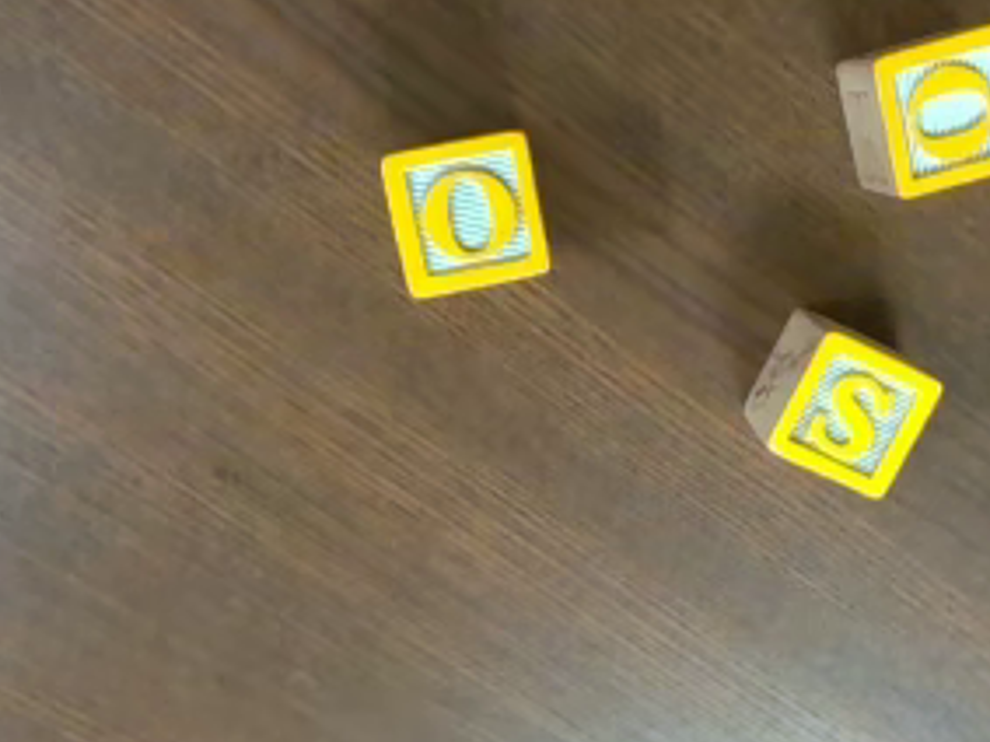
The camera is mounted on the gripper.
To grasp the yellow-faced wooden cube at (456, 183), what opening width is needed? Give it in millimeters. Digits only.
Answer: 30
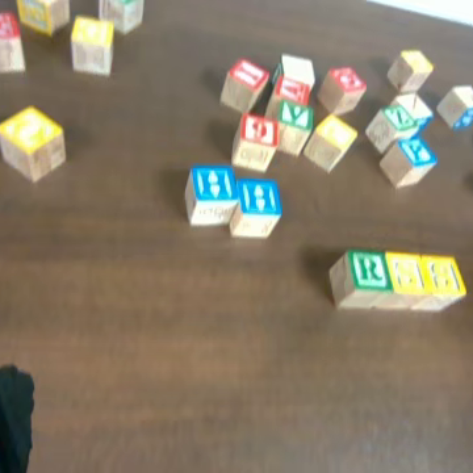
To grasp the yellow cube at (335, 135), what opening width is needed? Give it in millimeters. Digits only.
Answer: 32
